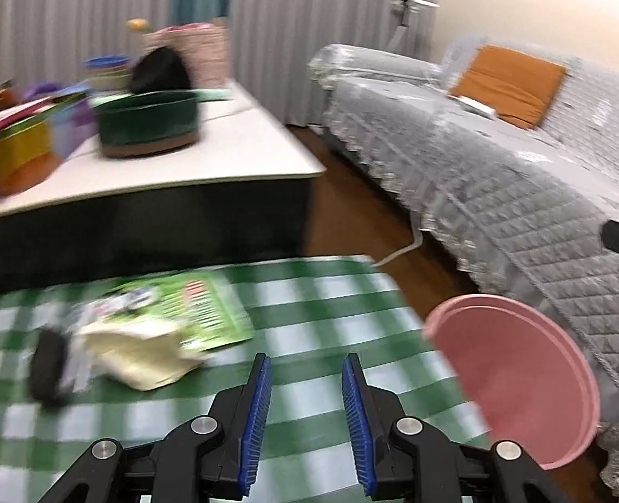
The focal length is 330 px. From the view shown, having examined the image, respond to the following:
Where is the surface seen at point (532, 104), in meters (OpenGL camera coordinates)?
(0.898, 0.622, -1.039)

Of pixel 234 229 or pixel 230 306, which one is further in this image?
pixel 234 229

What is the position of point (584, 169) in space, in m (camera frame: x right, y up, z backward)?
(0.777, 0.253, -0.686)

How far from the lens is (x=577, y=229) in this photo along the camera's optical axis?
1.579 feet

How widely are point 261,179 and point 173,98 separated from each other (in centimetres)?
21.7

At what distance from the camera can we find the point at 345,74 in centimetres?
148.7

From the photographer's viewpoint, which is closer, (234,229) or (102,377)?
(102,377)

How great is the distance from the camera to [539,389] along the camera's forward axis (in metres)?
0.36

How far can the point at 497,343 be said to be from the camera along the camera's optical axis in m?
0.41

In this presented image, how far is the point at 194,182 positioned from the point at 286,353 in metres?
0.17

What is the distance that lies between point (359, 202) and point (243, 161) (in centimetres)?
98.4

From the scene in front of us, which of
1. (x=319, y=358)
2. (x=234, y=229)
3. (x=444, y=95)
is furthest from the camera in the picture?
(x=444, y=95)

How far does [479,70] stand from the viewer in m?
1.25

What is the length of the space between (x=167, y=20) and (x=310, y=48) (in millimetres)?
909

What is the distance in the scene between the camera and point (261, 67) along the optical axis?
1860mm

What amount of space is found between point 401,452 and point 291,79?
221.4 cm

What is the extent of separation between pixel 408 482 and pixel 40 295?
0.37 metres

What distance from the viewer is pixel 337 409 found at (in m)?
0.22

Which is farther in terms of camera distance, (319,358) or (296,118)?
(296,118)

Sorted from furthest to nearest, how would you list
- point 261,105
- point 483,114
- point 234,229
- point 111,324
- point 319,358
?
point 261,105
point 483,114
point 234,229
point 319,358
point 111,324

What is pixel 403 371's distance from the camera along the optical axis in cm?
25.0

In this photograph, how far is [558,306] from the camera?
527 millimetres

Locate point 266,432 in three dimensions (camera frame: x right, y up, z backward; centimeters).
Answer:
(-2.9, -12.0, -19.7)
